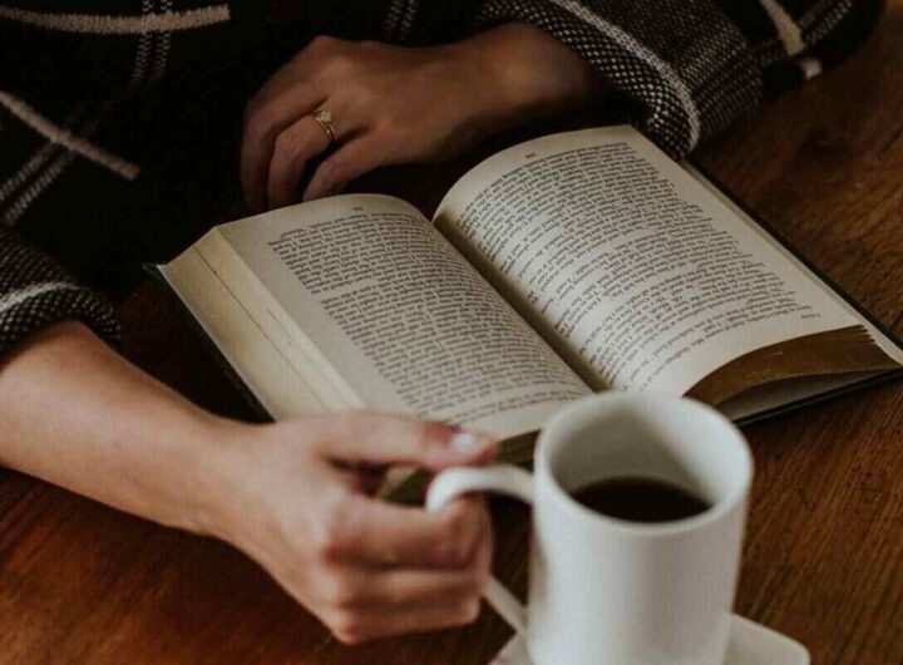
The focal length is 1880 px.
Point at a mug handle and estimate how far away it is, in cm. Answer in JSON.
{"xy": [487, 483], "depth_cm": 68.7}
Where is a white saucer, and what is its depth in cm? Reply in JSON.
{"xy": [738, 648], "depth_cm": 76.5}
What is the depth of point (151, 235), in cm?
106.4
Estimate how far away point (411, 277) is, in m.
0.878
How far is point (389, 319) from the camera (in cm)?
84.6
